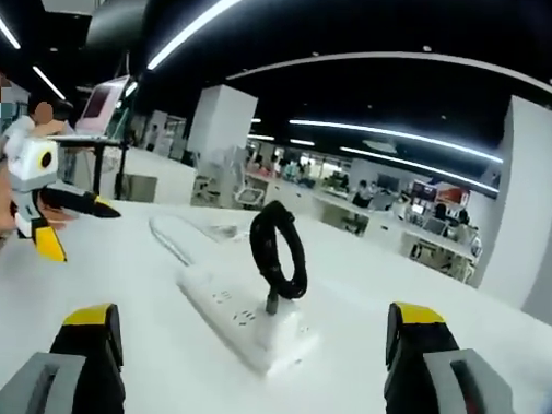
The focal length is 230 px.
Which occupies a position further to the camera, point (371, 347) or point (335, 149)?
point (335, 149)

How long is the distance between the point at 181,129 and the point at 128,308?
220.81 inches

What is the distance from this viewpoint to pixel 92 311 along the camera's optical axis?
0.246ft

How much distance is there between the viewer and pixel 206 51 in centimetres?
342.0

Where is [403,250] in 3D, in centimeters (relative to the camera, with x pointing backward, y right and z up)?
(-229.4, 144.9, -48.3)

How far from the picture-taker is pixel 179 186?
7.179 feet

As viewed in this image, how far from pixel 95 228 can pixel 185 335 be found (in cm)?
33.4

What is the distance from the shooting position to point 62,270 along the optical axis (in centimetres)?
21.7

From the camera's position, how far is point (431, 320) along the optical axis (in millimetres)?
80

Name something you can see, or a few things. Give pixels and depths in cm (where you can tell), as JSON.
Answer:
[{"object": "cable coil", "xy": [277, 252]}, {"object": "strip", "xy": [230, 312], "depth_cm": 24.9}, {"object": "stand", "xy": [97, 168], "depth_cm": 78.2}]

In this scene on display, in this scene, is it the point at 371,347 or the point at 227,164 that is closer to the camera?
the point at 371,347

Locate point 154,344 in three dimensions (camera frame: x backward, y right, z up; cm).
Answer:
(-18.6, -12.3, -14.5)

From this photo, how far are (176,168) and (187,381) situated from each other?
2.232 meters

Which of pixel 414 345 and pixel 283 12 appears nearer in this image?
pixel 414 345

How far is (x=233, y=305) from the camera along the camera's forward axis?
0.863 ft

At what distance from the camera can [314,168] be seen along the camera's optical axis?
194.82 inches

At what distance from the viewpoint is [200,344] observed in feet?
0.697

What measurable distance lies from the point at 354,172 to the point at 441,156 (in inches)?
84.71
